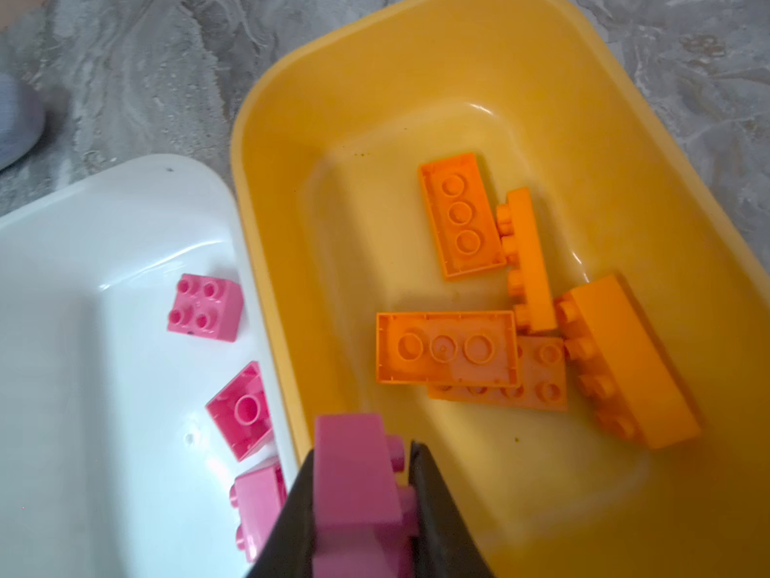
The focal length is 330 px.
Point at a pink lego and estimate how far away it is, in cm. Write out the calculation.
Position in the image: (364, 509)
Edges: (314, 496), (416, 496)
Span in the image = 416 − 314 = 102 px
Physical span ≈ 2.4 cm
Depth = focal length × physical span ÷ span in the image = 330 × 2.4 ÷ 102 = 7.8 cm
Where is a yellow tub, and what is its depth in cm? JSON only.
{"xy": [488, 73], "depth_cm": 19.4}
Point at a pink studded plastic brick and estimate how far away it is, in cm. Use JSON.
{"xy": [204, 313], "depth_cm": 17.8}
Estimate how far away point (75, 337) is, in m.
0.204
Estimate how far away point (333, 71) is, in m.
0.169
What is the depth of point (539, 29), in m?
0.160
